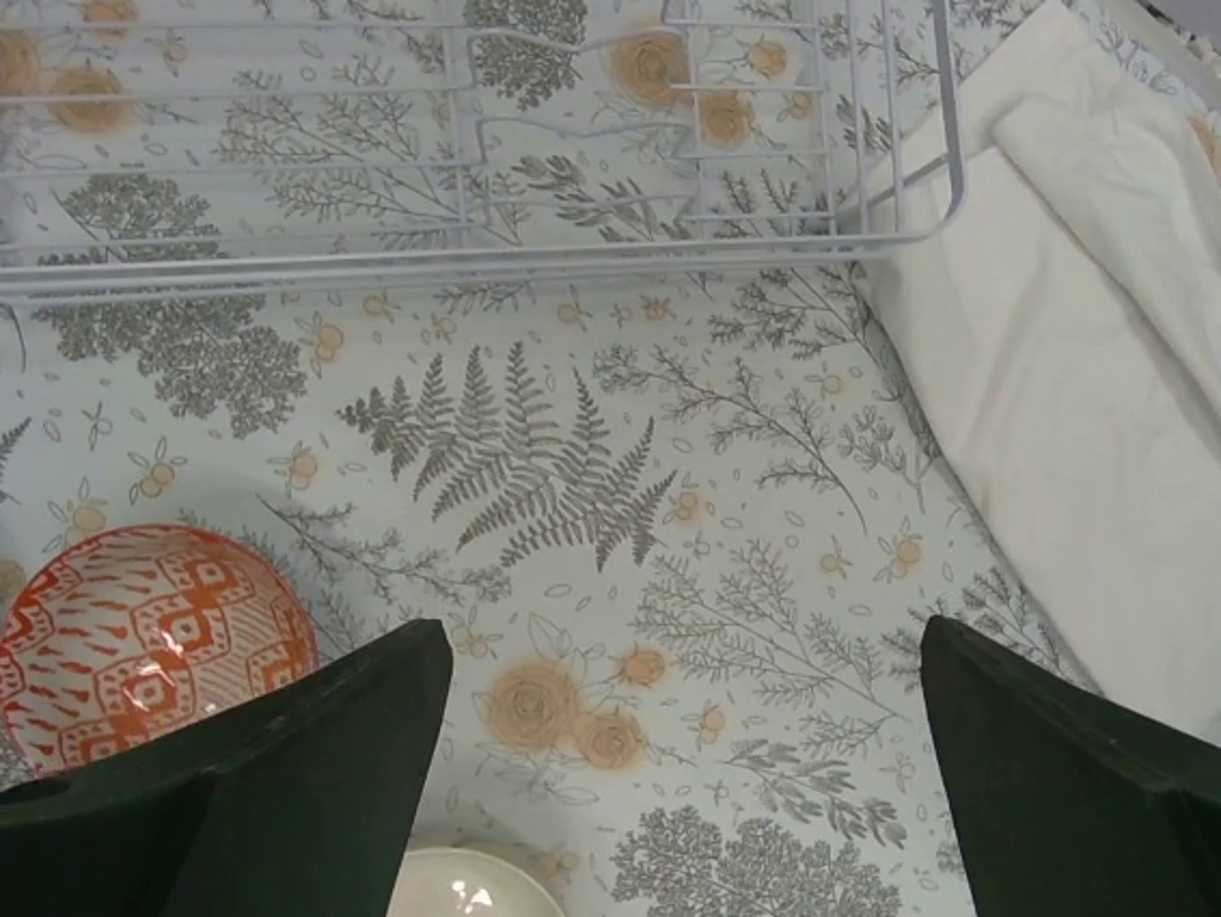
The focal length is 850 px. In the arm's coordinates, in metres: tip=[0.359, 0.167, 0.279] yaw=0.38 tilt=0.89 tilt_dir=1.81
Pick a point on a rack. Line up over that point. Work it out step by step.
Rack: at (341, 141)
Spot straight below the gripper: (602, 572)
Gap right in the picture: about -0.120 m
Gap up in the picture: about 0.199 m
Picture right, in the arm's axes = (cos(yaw), sin(yaw)) = (cos(0.38), sin(0.38)) = (0.929, 0.371)
Picture up, in the arm's axes = (-sin(yaw), cos(yaw)) = (-0.371, 0.929)
Move = gap right * picture right + gap up * picture up = -0.120 * (0.929, 0.371) + 0.199 * (-0.371, 0.929) = (-0.185, 0.140) m
Goal = tip + move = (0.359, 0.167) + (-0.185, 0.140) = (0.174, 0.307) m
Length of the move = sqrt((-0.185)^2 + 0.140^2) = 0.232 m
Lined up already (within 0.02 m)? 0.232 >= 0.02, so no
